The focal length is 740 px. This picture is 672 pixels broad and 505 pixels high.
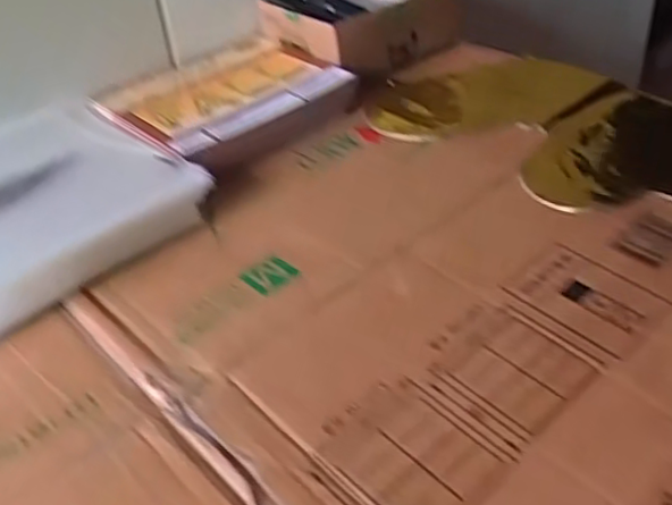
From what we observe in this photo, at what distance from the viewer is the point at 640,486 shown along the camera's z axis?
0.374m

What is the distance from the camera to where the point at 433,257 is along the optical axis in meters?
0.527

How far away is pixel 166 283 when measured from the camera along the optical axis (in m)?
0.525

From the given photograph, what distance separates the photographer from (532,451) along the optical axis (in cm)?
39.6

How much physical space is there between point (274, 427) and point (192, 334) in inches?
3.87

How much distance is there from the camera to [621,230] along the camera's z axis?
533mm

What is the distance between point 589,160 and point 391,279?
0.718ft

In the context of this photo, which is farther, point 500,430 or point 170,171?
point 170,171

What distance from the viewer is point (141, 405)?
441mm

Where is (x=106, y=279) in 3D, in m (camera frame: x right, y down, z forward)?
(-0.164, 0.019, 0.534)

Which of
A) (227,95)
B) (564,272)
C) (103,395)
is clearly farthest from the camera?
(227,95)

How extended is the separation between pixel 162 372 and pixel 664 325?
31.5cm

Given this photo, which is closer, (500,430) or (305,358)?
(500,430)

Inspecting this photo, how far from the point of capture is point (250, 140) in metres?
0.638

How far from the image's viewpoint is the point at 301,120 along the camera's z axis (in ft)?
2.178

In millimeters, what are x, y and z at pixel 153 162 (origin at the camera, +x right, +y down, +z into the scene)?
(-149, -73, 606)

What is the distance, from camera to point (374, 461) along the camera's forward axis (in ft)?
1.299

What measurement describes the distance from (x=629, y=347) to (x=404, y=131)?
0.994 ft

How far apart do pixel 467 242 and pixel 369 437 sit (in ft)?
0.616

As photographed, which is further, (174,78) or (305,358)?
(174,78)

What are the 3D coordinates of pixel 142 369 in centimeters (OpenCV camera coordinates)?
(-12.0, 7.2, 46.3)

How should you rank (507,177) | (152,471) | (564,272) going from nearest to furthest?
(152,471) < (564,272) < (507,177)

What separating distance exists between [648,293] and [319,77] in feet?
1.213
